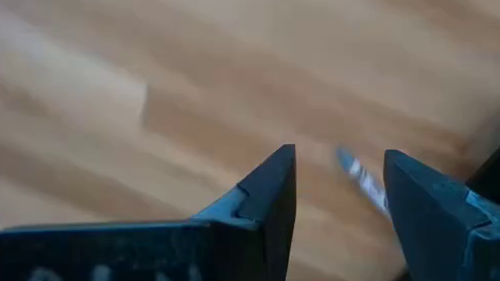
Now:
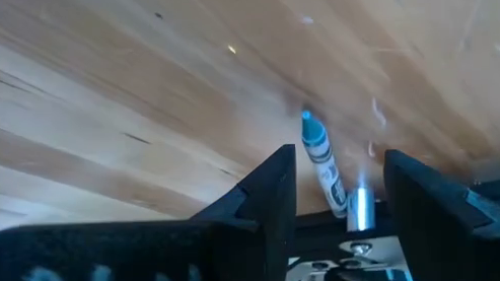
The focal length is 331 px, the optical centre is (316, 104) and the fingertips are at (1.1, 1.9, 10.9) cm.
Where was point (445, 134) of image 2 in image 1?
[446, 143]
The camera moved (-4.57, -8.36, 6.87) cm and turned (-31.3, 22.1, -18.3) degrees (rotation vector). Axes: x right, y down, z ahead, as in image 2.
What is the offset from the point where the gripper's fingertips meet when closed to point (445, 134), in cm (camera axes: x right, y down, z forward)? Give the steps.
Same point in image 1: (446, 143)
Lens distortion: small
With the camera's turn undone = (446, 143) rotated by (31.3, -22.1, 18.3) degrees = (326, -23)
Parallax in y = -23 - 134 = -157 px
Pixels from centre = -23 - 104 = -127 px
Depth = (focal length * move down - pixels from centre * move ahead) / parallax = (331 * (-8.36) - (-127) * 6.87) / (-157) = (-2767.16 - (-872.49)) / (-157) = -1894.67 / (-157) = 12.1 cm
Right of the camera = (x - centre x) * depth / focal length = (445 - 316) * 12.1 / 331 = 4.7 cm
Down from the camera = (y - centre y) * depth / focal length = (134 - 104) * 12.1 / 331 = 1.1 cm
From the fingertips = (right, down, depth) - fingertips = (4.7, 1.1, 12.1) - (1.1, 1.9, 10.9) = (3.6, -0.8, 1.2) cm
Is that point where the fingertips would close? maybe
